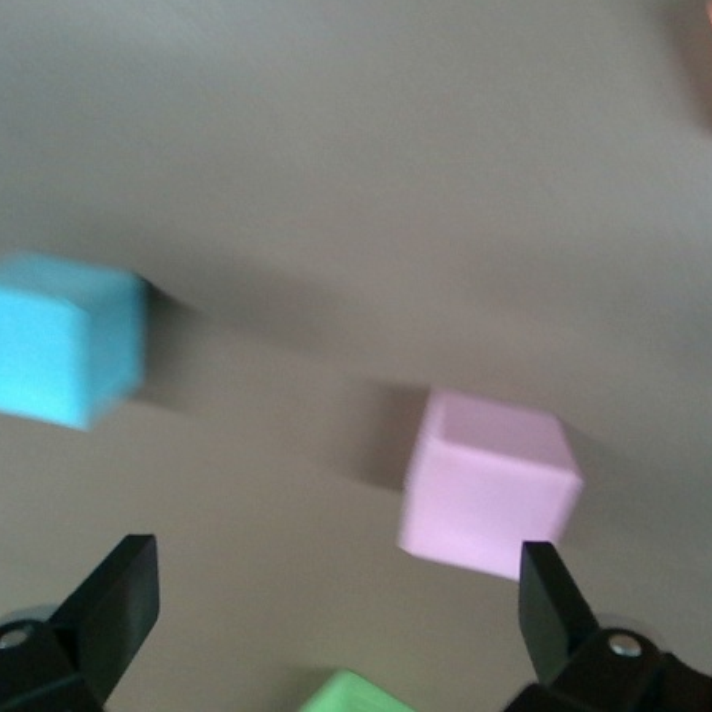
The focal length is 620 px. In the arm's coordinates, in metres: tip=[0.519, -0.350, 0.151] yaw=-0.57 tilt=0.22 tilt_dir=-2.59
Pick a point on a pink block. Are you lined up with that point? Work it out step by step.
Pink block: pixel (495, 480)
Going straight down, the gripper lands at: (387, 369)
Offset right in the picture ~ 0.051 m
Offset up in the picture ~ -0.027 m
Picture right, in the arm's axes = (cos(yaw), sin(yaw)) = (cos(-0.57), sin(-0.57)) = (0.842, -0.540)
Picture up, in the arm's axes = (-sin(yaw), cos(yaw)) = (0.540, 0.842)
Move = offset right * picture right + offset up * picture up = 0.051 * (0.842, -0.540) + (-0.027) * (0.540, 0.842) = (0.028, -0.050) m
Goal = tip + move = (0.519, -0.350) + (0.028, -0.050) = (0.547, -0.400) m
Length of the move = sqrt(0.028**2 + (-0.050)**2) = 0.057 m
Lined up (within 0.02 m)? 0.057 >= 0.02, so no
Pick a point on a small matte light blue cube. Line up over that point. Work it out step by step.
Small matte light blue cube: pixel (43, 331)
Going straight down, the gripper lands at: (387, 369)
Offset right in the picture ~ -0.143 m
Offset up in the picture ~ 0.038 m
Picture right, in the arm's axes = (cos(yaw), sin(yaw)) = (cos(-0.57), sin(-0.57)) = (0.842, -0.540)
Picture up, in the arm's axes = (-sin(yaw), cos(yaw)) = (0.540, 0.842)
Move = offset right * picture right + offset up * picture up = -0.143 * (0.842, -0.540) + 0.038 * (0.540, 0.842) = (-0.100, 0.109) m
Goal = tip + move = (0.519, -0.350) + (-0.100, 0.109) = (0.419, -0.241) m
Length of the move = sqrt((-0.100)**2 + 0.109**2) = 0.148 m
Already lined up (within 0.02 m)? 0.148 >= 0.02, so no
